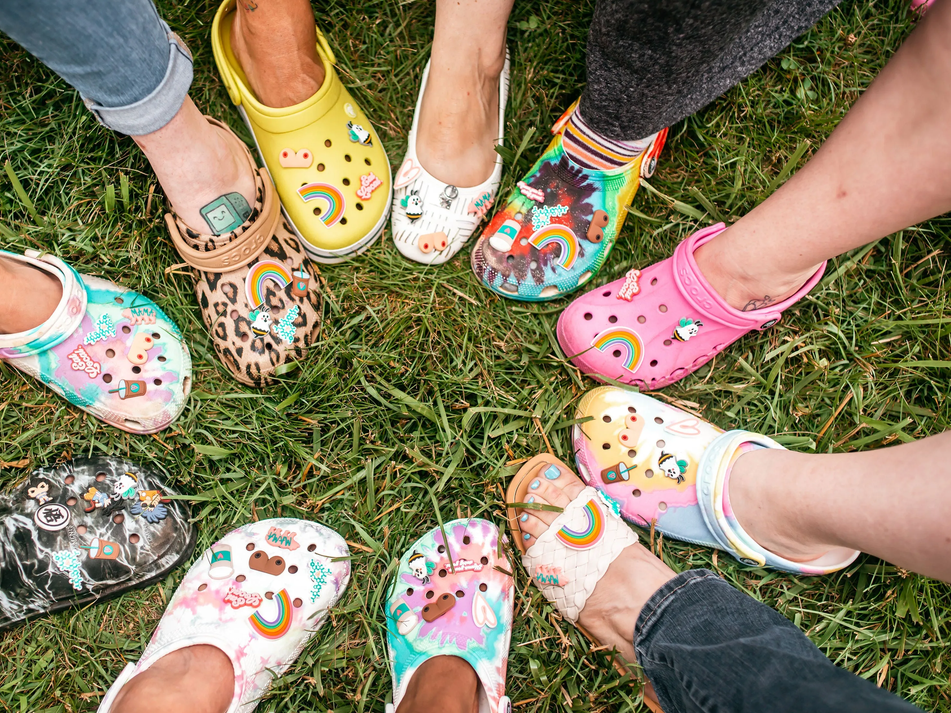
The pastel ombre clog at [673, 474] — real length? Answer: around 24.0 centimeters
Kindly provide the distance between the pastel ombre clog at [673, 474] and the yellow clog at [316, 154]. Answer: around 38.6 centimeters
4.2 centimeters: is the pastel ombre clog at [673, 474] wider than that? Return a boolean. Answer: true
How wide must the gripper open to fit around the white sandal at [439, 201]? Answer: around 8.1 centimeters
